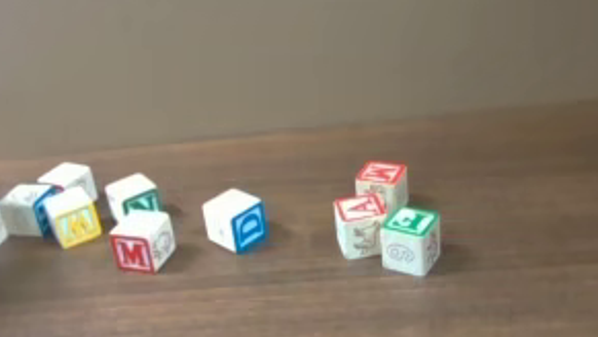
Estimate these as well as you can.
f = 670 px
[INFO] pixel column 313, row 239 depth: 0.47 m
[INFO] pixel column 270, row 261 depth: 0.45 m
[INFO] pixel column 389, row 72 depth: 0.62 m
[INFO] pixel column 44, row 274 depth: 0.47 m
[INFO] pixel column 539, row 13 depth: 0.60 m
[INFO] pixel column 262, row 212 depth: 0.47 m
